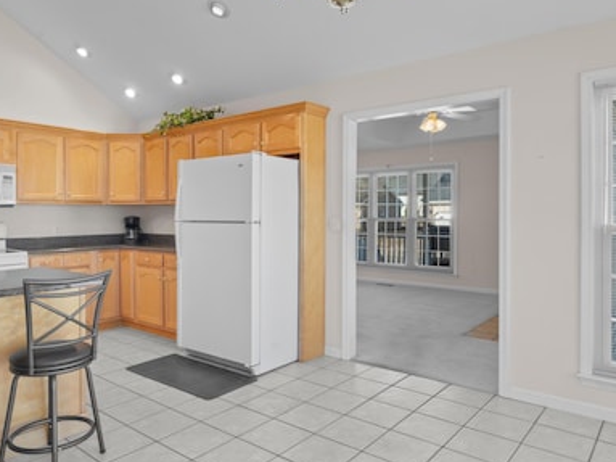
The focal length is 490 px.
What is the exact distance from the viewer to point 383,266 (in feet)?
30.5

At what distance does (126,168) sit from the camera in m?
5.56

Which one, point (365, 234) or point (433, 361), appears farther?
point (365, 234)

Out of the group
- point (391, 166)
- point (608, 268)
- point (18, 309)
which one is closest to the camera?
point (18, 309)

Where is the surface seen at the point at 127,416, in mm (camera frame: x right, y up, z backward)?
(-1162, -1187, -3100)

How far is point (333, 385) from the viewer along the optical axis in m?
3.73

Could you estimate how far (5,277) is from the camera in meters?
2.73

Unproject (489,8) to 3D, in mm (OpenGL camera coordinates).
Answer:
(1182, 1452, -3224)

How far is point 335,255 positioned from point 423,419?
166cm

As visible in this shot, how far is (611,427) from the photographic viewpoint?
121 inches

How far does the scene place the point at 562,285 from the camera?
3.29 m

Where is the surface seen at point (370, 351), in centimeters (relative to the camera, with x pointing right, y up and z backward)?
(58, -113, -463)

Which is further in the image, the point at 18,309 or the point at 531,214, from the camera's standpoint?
the point at 531,214

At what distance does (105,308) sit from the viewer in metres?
5.33

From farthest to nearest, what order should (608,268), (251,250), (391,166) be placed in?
(391,166)
(251,250)
(608,268)

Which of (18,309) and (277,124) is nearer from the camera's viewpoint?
(18,309)

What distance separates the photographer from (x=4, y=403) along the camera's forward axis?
8.26ft

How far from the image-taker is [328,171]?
4.43m

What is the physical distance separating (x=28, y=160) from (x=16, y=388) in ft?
10.4

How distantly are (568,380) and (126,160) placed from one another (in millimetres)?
4787

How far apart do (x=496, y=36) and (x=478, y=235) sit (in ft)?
16.9

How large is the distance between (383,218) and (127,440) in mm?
7161

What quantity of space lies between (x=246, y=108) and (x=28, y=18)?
2464 mm
